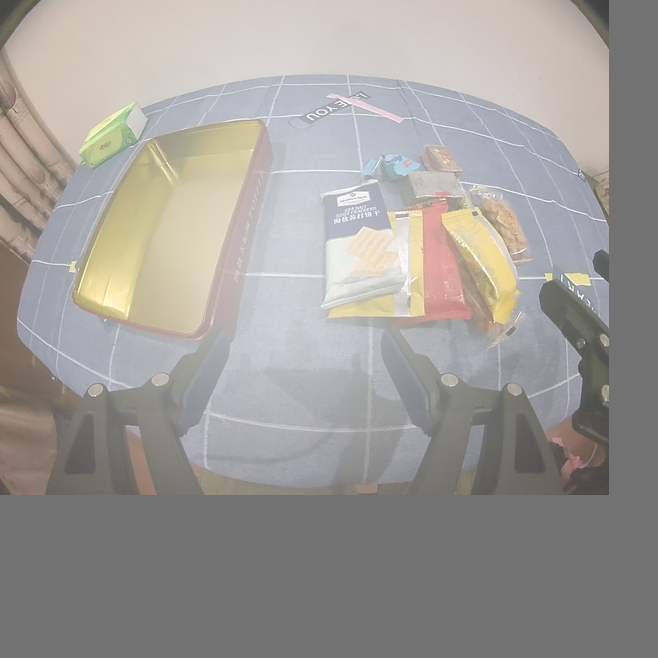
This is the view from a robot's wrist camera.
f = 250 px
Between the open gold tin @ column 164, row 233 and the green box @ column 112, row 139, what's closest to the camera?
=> the open gold tin
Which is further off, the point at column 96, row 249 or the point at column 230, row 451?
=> the point at column 96, row 249
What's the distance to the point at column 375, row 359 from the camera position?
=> around 6.6 inches
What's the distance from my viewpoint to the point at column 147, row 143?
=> around 10.3 inches
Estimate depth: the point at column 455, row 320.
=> around 6.8 inches
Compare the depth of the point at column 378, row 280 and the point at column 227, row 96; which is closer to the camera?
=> the point at column 378, row 280
